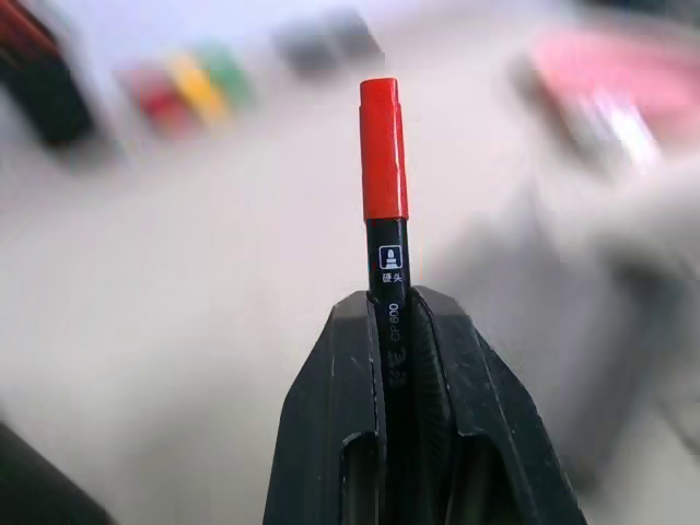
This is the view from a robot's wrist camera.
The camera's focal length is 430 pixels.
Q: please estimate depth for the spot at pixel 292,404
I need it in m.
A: Approximately 0.067 m.
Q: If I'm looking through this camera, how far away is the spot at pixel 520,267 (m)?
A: Roughly 0.286 m.
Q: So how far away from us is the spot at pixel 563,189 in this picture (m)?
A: 0.342 m.
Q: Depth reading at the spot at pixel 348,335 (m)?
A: It's roughly 0.078 m from the lens.
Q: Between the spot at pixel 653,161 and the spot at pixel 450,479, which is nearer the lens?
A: The spot at pixel 450,479, it seems.
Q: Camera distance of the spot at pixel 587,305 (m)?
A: The depth is 0.260 m.
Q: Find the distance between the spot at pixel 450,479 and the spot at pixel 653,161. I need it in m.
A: It's about 0.406 m.
